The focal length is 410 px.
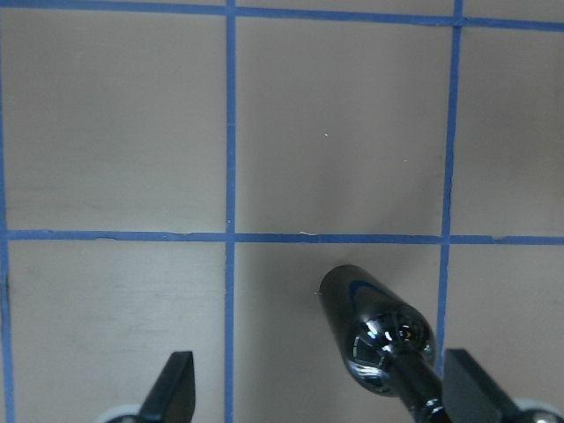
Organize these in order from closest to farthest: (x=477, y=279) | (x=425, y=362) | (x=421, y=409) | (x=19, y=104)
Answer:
(x=421, y=409) → (x=425, y=362) → (x=19, y=104) → (x=477, y=279)

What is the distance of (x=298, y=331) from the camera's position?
46.0 centimetres

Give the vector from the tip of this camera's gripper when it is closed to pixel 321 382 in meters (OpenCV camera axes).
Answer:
(0.029, 0.137, 0.306)

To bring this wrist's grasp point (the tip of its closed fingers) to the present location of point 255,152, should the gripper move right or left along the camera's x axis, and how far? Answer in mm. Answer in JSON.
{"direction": "left", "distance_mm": 45}

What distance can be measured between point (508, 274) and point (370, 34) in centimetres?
31.3

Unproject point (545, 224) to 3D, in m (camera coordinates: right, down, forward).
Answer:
(0.298, 0.015, 0.468)

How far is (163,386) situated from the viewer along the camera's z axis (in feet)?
0.397

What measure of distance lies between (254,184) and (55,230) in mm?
218

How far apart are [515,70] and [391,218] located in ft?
0.700

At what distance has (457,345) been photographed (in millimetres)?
473

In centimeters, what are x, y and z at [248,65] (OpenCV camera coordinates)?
(-4.0, -15.5, 43.4)

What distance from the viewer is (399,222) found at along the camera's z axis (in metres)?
0.458

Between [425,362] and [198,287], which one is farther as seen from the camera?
[198,287]

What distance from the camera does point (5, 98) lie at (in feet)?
1.384

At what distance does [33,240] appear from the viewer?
43.5 centimetres

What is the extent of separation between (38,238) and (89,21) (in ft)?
0.768

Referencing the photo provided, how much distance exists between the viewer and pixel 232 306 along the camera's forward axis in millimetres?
453

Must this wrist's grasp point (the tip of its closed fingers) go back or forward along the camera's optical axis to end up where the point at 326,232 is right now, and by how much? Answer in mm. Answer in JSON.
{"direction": "forward", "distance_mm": 293}

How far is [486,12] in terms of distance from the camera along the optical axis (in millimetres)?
443

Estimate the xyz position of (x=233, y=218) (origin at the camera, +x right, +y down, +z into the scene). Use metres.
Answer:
(-0.058, 0.009, 0.446)

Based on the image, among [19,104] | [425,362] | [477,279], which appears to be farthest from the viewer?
[477,279]

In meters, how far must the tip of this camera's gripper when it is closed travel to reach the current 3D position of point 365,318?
0.155

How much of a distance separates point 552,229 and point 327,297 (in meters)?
0.279

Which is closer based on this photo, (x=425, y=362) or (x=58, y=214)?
(x=425, y=362)

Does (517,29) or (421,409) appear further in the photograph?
(517,29)

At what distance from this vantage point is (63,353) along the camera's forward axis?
1.464ft

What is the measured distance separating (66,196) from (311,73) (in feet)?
0.961
